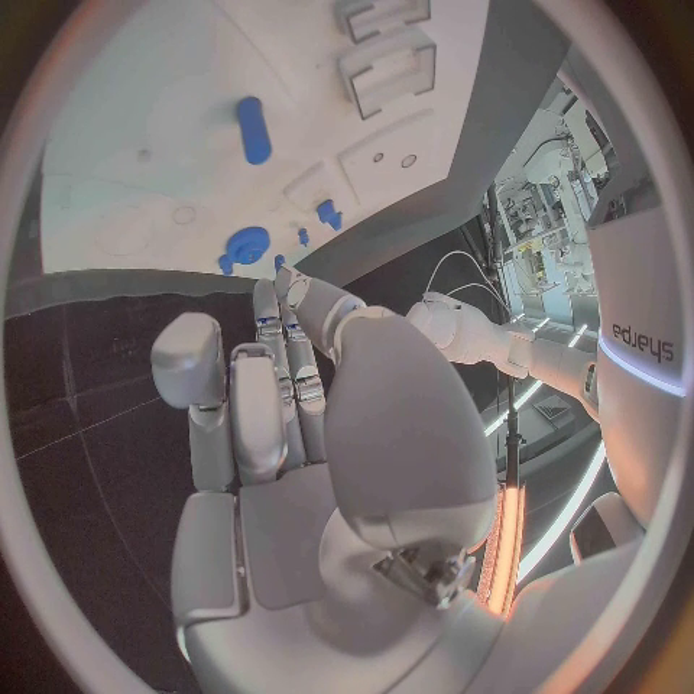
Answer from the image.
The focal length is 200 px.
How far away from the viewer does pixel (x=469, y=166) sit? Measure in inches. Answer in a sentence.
The distance from the camera to pixel (x=469, y=166) is 9.9 in.

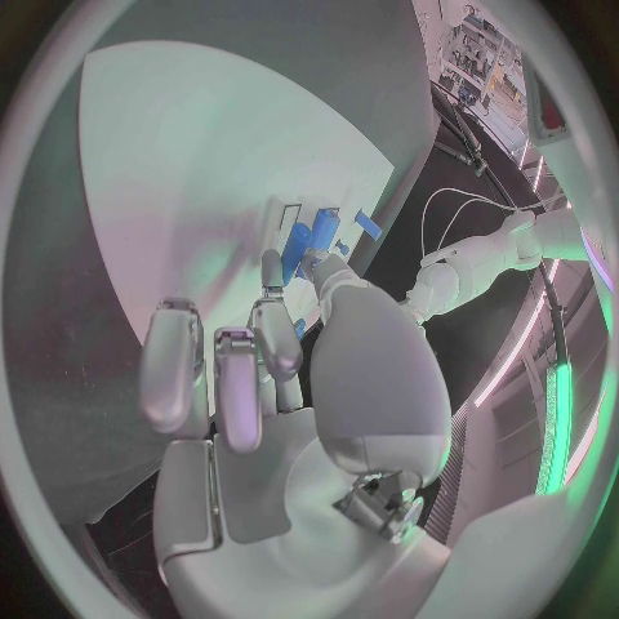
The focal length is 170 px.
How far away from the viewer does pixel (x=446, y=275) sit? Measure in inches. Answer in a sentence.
The distance from the camera to pixel (x=446, y=275) is 11.5 in.

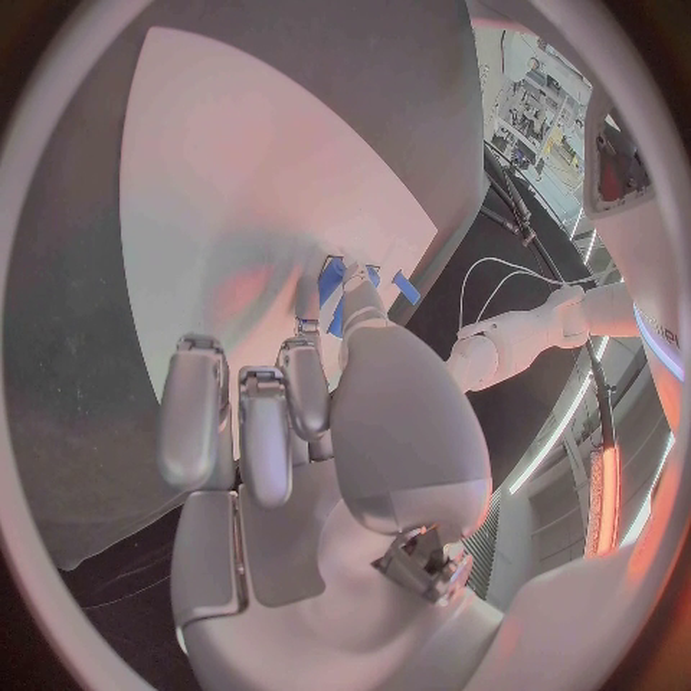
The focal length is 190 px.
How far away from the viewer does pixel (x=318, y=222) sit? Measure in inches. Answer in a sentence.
The distance from the camera to pixel (x=318, y=222) is 4.7 in.

